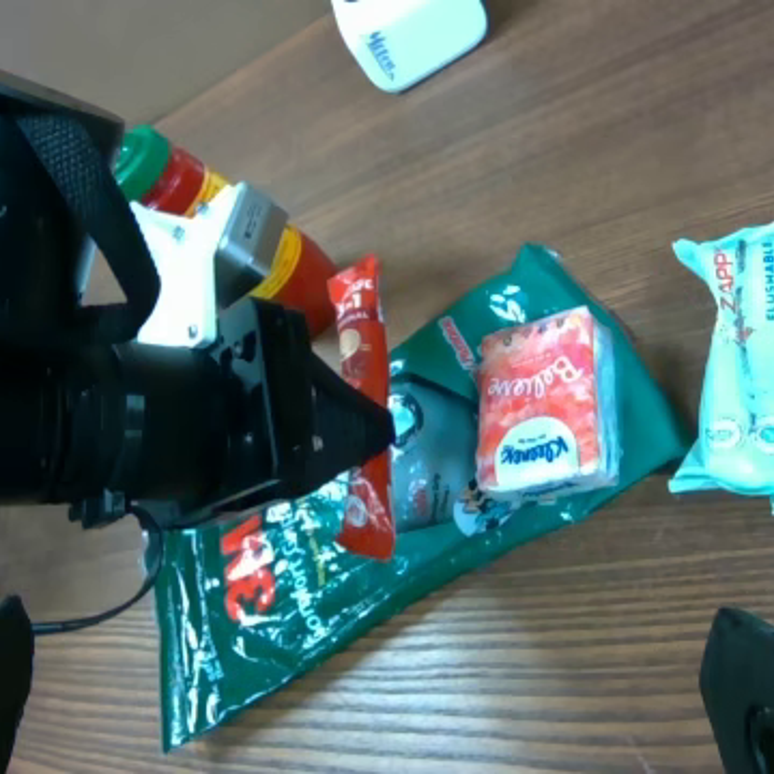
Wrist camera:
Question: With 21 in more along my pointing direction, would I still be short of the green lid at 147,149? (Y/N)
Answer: N

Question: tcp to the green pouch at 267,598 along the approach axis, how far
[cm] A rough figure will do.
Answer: Ignoring sideways offset, the green pouch at 267,598 is ahead of the fingertips along the gripper's axis by 20 cm.

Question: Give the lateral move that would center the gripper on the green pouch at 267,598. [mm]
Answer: Lining my fingers up with the green pouch at 267,598 takes a sideways move of 52 mm to the left.

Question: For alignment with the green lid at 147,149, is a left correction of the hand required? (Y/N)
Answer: Y

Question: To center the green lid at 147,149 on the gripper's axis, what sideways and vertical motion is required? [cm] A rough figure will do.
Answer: The in-plane displacement from the gripper axis to the green lid at 147,149 amounts to 11 cm to the left and 4 cm up.

